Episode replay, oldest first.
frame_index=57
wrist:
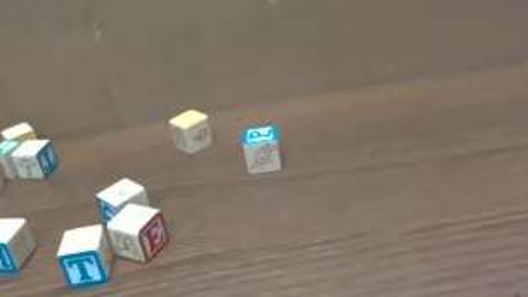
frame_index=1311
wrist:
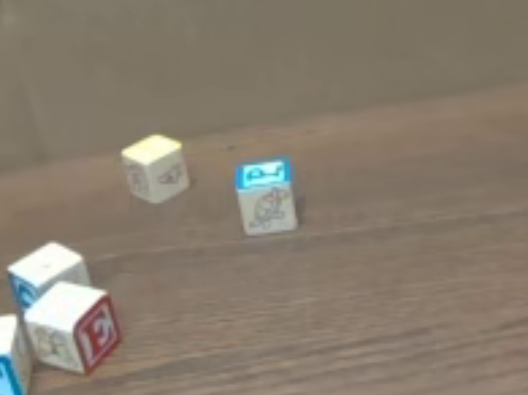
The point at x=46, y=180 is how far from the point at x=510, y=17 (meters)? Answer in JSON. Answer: {"answer_m": 0.336}
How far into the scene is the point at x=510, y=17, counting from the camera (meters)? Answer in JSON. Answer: {"answer_m": 0.608}
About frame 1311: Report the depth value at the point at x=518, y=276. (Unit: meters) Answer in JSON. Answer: {"answer_m": 0.431}
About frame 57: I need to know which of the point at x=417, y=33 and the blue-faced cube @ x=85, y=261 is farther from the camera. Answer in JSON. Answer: {"answer": "point at x=417, y=33"}
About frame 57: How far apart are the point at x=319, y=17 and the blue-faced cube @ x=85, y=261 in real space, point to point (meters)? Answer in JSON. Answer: {"answer_m": 0.352}
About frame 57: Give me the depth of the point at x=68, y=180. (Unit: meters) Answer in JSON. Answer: {"answer_m": 0.543}
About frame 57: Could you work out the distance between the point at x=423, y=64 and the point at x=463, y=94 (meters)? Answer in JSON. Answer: {"answer_m": 0.063}
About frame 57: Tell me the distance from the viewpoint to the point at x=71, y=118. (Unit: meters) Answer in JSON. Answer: {"answer_m": 0.641}
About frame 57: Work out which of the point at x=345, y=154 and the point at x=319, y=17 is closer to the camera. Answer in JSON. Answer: {"answer": "point at x=345, y=154"}
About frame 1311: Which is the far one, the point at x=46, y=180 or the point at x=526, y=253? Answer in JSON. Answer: {"answer": "point at x=46, y=180"}
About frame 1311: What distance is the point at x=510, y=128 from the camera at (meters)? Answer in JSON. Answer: {"answer_m": 0.568}
